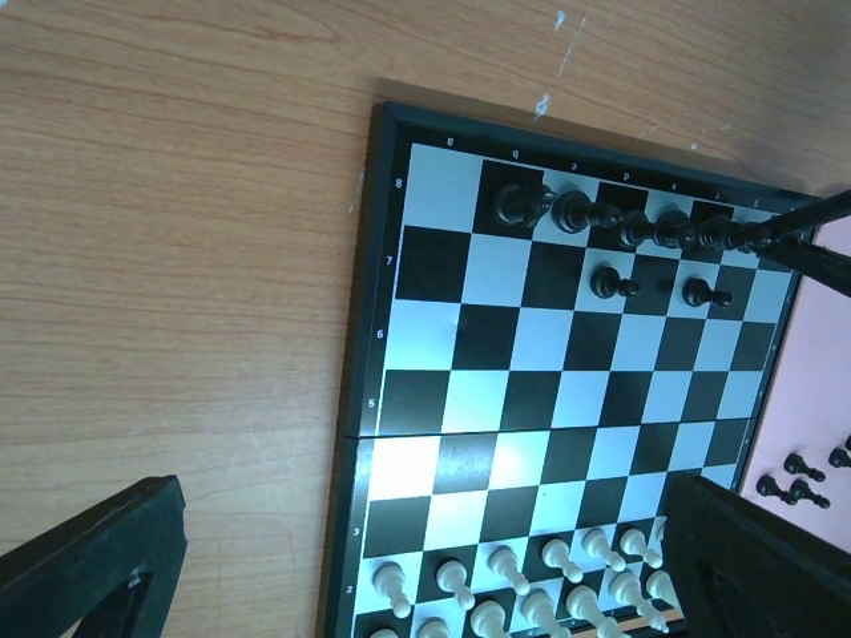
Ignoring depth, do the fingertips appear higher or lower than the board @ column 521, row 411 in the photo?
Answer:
lower
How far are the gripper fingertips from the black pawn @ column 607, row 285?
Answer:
0.191 m
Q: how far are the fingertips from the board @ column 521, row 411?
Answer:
0.175 m
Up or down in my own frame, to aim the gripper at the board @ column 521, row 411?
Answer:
down
